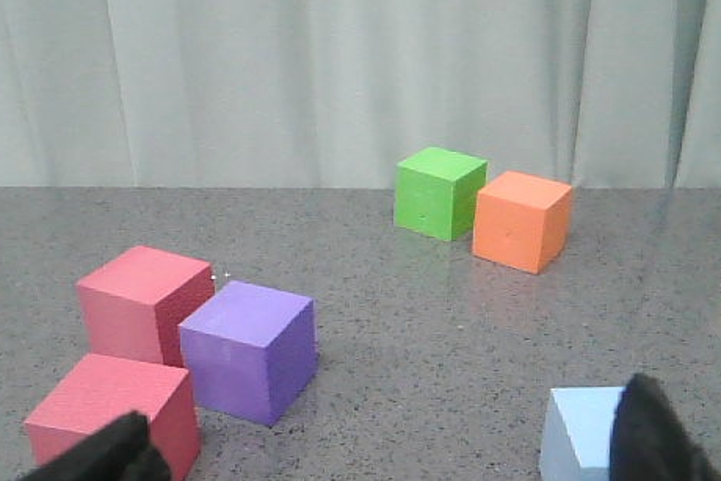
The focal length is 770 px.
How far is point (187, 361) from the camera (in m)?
0.468
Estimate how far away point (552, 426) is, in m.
0.416
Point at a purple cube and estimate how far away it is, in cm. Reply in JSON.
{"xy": [246, 343], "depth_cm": 44.3}
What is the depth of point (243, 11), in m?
0.691
